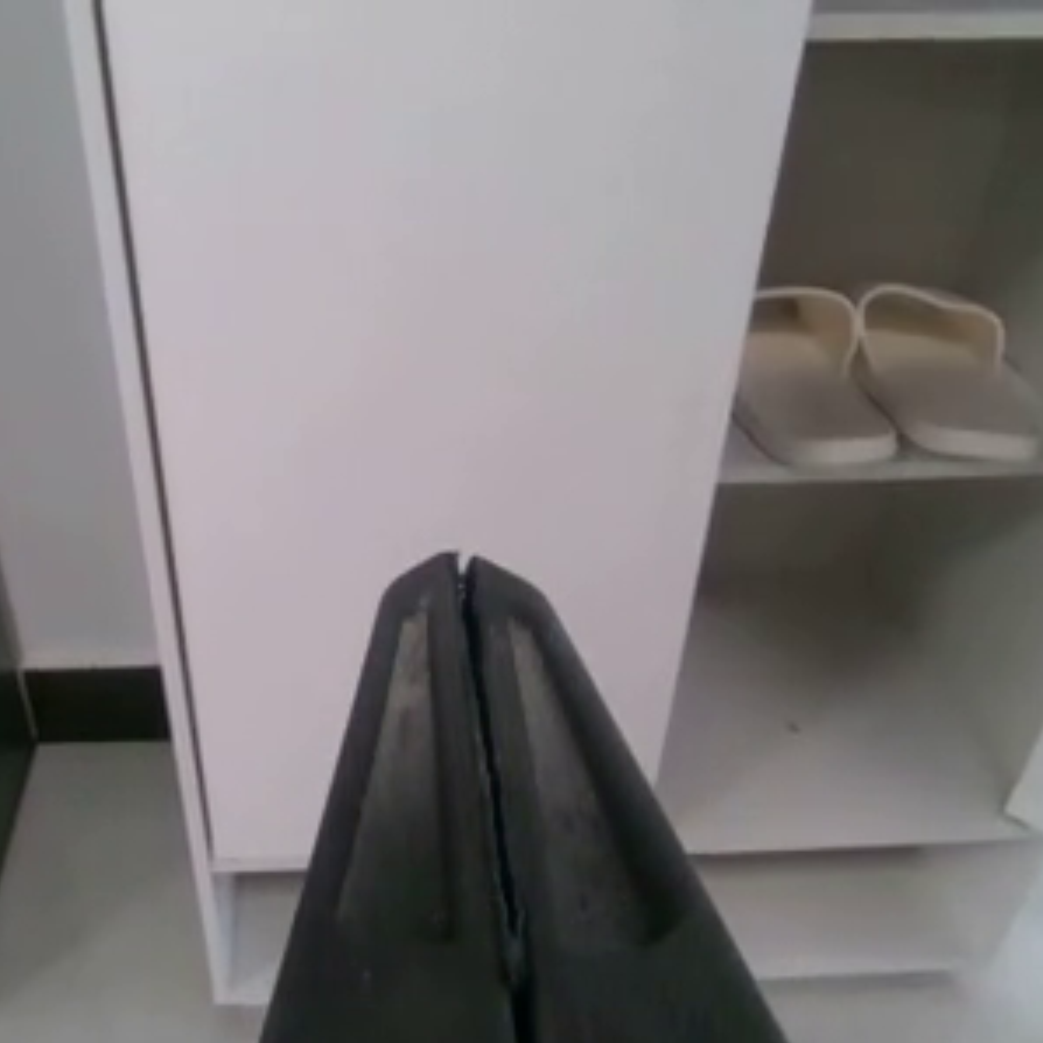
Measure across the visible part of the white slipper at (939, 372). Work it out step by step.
Real size ~ 8.4 cm
Edges: (859, 372), (1009, 372)
Size in the image = 1009 - 859 = 150 px
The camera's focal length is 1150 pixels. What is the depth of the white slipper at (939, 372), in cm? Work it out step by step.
Depth = focal length * real size / size in the image = 1150 * 8.4 / 150 = 64.4 cm
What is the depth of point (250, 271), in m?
0.42
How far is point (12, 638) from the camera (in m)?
0.83
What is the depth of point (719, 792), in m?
0.66
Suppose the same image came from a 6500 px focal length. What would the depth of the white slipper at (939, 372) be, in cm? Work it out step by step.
Depth = focal length * real size / size in the image = 6500 * 8.4 / 150 = 364.0 cm
